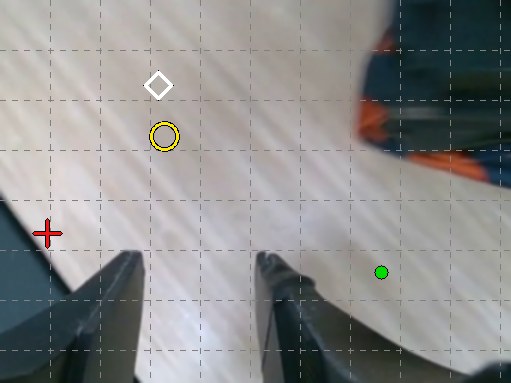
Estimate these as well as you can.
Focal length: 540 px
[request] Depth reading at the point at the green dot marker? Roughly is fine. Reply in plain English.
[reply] It's about 237mm away.
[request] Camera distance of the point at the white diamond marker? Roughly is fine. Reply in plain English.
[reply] About 266mm.
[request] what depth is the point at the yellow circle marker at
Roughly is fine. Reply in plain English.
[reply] It's about 261mm away.
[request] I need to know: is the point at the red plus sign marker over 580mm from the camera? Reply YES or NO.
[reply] NO
